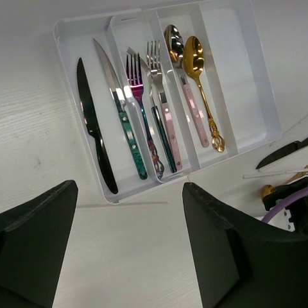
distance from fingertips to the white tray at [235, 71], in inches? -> I estimate 16.0 in.
